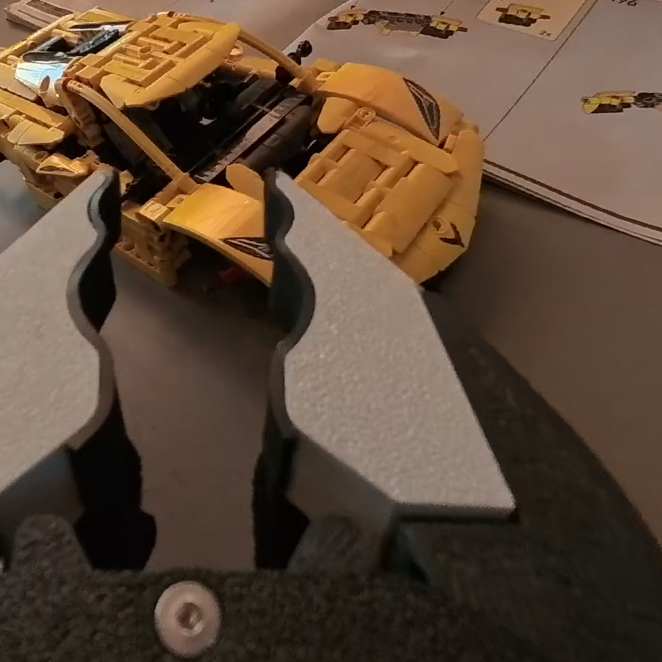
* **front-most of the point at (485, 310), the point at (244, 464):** point at (244, 464)
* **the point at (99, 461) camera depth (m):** 0.07
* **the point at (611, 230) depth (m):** 0.24
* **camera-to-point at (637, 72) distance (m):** 0.30
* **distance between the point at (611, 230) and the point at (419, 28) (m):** 0.16
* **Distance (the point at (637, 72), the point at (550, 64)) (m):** 0.04
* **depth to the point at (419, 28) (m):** 0.31
